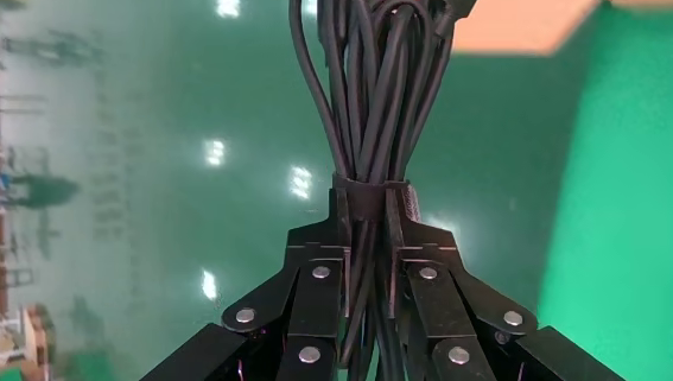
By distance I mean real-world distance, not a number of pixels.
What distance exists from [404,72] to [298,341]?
8.8cm

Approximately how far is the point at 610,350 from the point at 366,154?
0.32m

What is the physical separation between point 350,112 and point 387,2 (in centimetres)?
3.4

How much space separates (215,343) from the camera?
9.9cm

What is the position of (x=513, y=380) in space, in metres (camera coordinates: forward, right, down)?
(0.103, 0.036, 0.038)

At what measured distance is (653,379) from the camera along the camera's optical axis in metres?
0.36

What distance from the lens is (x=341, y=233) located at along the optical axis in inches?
5.65

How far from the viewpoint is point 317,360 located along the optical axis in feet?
0.30

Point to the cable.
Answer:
[369, 83]

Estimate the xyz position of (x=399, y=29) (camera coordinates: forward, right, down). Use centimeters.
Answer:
(14.9, 1.8, -4.7)

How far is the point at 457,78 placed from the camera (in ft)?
1.52

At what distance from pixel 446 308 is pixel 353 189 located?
0.06 meters

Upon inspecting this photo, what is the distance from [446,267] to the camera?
0.12 metres

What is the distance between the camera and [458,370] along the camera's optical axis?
3.57 inches

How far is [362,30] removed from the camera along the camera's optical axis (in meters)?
0.15
